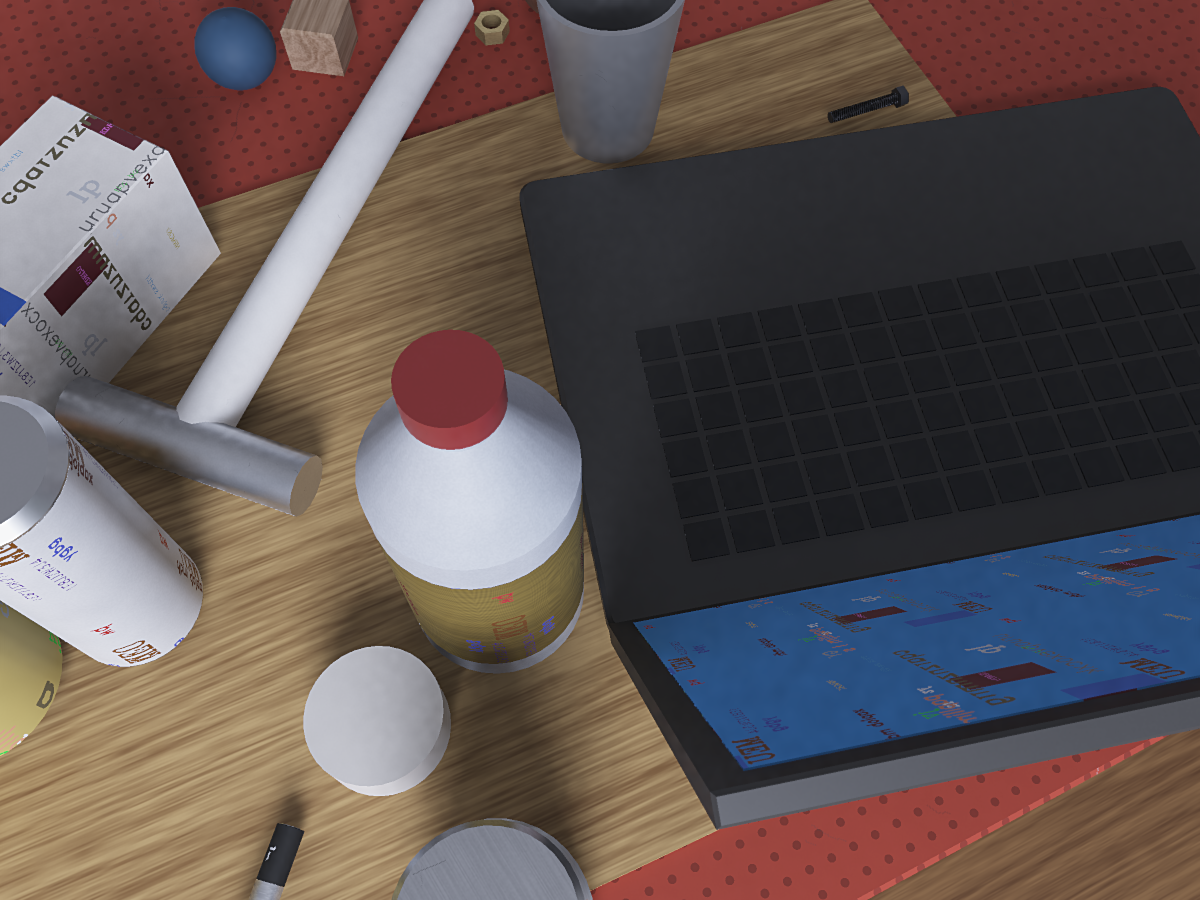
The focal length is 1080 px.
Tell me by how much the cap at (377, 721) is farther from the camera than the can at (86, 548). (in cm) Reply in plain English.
That's about 5.3 cm.

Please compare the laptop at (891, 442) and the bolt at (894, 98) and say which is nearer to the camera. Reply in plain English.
The nearer one is the laptop.

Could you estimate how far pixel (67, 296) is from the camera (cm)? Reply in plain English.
43.7 cm from the camera.

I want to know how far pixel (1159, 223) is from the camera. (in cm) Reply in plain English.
I'd estimate 51.3 cm.

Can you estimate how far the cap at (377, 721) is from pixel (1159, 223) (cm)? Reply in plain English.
42.1 cm

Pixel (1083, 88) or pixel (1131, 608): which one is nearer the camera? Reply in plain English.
Pixel (1131, 608), it seems.

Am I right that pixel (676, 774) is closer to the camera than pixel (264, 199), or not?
yes

